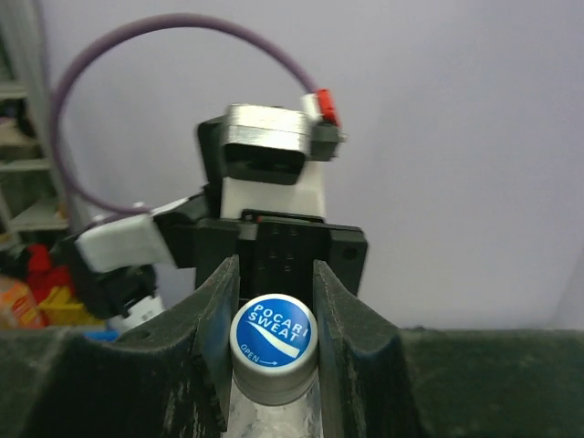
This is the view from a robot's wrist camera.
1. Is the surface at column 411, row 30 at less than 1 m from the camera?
yes
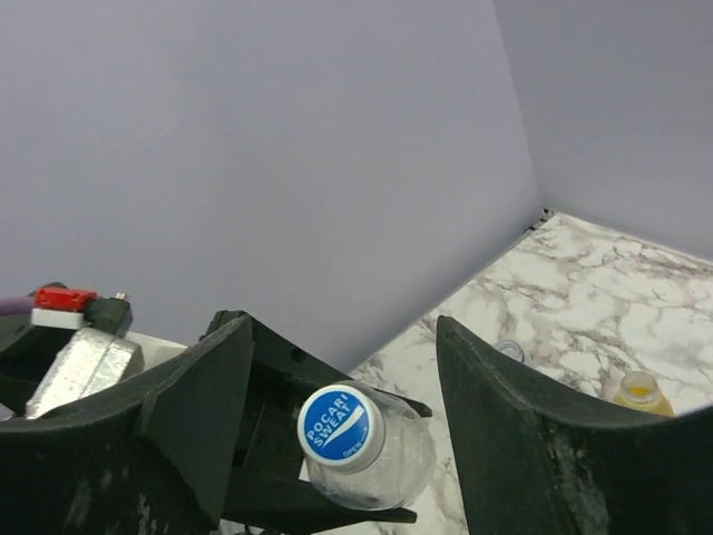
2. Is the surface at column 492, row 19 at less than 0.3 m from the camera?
no
